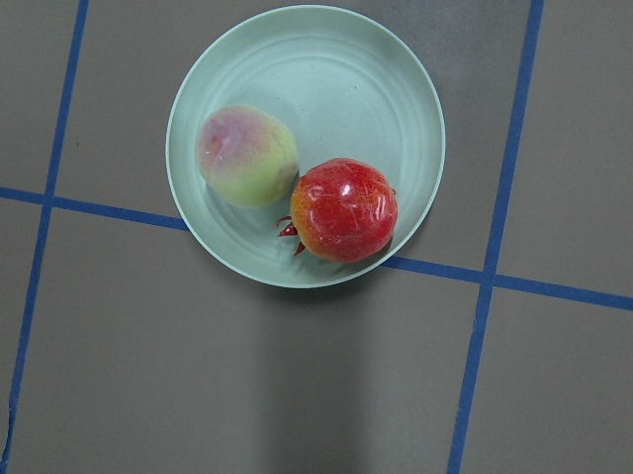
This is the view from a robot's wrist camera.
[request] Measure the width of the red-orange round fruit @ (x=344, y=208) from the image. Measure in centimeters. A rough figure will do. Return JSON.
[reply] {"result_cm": 8}
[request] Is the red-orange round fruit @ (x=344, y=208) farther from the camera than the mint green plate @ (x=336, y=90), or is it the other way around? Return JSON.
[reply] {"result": "mint green plate"}
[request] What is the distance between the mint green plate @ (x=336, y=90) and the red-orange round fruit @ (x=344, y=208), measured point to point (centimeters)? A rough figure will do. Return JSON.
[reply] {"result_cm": 13}
